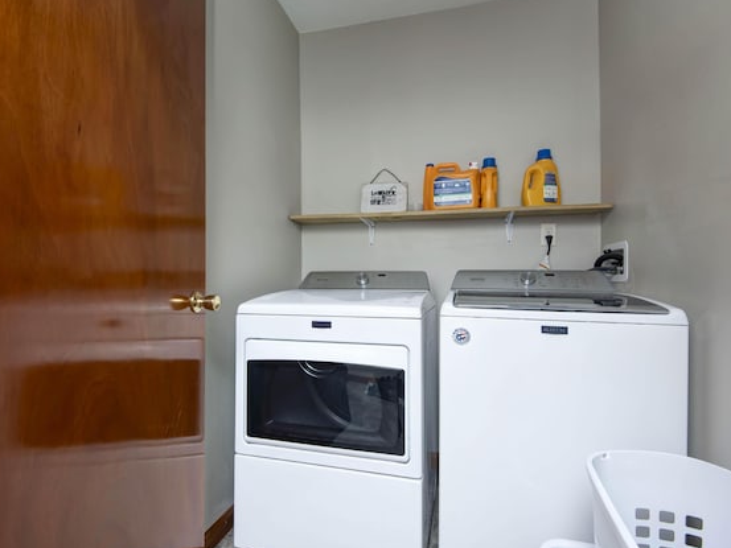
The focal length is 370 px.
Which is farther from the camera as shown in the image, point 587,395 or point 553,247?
point 553,247

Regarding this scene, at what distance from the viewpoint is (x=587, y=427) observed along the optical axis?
1.20 meters

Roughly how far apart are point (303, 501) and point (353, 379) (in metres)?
0.50

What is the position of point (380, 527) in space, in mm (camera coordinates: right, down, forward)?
(51, 917, 1343)

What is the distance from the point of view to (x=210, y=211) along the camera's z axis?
152 cm

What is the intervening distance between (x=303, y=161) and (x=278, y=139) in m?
0.33

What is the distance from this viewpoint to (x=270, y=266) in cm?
200

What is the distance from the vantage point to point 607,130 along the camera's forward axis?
1888mm

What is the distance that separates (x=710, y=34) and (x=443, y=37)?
1433mm

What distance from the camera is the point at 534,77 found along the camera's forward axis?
209 cm

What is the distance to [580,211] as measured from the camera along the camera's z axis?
1975 millimetres

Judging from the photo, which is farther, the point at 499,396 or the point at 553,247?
the point at 553,247

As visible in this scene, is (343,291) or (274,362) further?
(343,291)

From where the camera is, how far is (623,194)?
168 cm

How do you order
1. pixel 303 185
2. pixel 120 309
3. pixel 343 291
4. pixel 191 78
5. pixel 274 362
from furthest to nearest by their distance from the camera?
pixel 303 185 → pixel 343 291 → pixel 274 362 → pixel 191 78 → pixel 120 309

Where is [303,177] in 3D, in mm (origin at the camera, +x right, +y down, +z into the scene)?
(-405, -625, 2412)

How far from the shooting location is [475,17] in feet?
7.08

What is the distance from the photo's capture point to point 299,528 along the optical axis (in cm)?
142

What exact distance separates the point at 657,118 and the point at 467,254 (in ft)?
3.41

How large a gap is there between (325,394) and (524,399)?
71 cm

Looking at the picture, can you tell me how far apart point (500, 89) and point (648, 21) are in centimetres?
78

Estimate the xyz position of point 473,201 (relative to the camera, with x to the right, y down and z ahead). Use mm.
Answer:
(585, -393, 2029)

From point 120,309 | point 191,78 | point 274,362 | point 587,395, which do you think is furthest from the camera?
point 274,362
